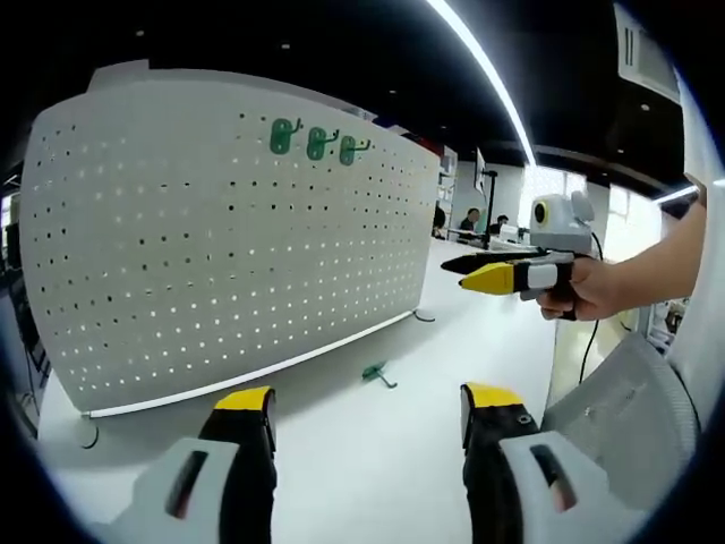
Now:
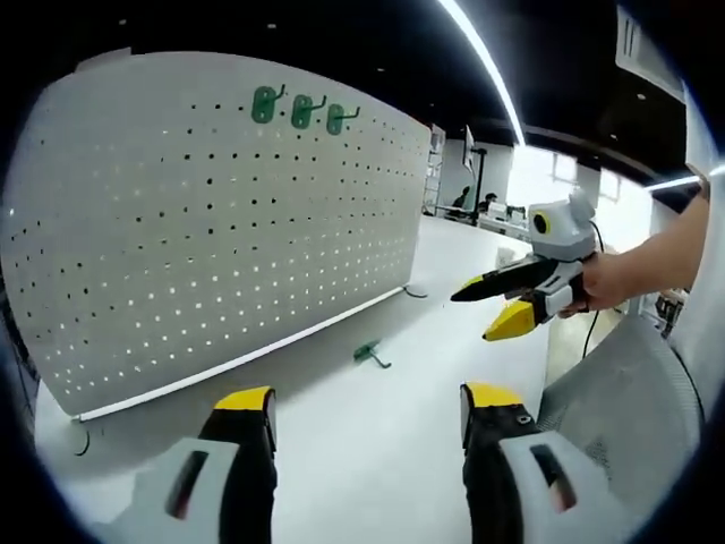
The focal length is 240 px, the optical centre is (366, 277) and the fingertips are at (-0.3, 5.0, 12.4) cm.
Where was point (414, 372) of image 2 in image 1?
[420, 391]
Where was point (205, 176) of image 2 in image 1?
[227, 203]
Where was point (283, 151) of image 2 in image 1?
[299, 181]
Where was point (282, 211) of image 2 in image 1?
[298, 237]
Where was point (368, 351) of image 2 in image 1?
[376, 372]
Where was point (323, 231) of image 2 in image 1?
[335, 257]
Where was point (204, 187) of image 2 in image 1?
[226, 213]
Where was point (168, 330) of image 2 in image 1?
[187, 341]
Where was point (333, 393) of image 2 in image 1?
[341, 410]
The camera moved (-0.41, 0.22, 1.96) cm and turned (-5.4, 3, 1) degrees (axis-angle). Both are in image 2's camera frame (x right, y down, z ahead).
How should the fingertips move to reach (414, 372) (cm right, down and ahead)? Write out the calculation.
Match in image 1: (420, 391)
Lens distortion: small
With the camera's turn undone = (420, 391) rotated by (5.4, -3, -1) degrees = (407, 363)
Disparity in y = 363 − 372 = -9 px, too small to triangulate
Depth by eye ≈ 30.9 cm
Right of the camera ≈ 6.6 cm
Down from the camera ≈ 13.1 cm
Offset = (right, down, depth) − fingertips = (6.6, 13.1, 30.9) − (-0.3, 5.0, 12.4) = (6.9, 8.1, 18.5) cm
Between the fingers? no
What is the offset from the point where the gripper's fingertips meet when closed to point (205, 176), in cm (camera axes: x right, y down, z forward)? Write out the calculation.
Match in image 1: (227, 203)
Lens distortion: too large to triangulate
Depth by eye ≈ 17.8 cm
Right of the camera ≈ -15.5 cm
Down from the camera ≈ -9.8 cm
Offset = (right, down, depth) − fingertips = (-15.5, -9.8, 17.8) − (-0.3, 5.0, 12.4) = (-15.2, -14.8, 5.4) cm
Between the fingers? no
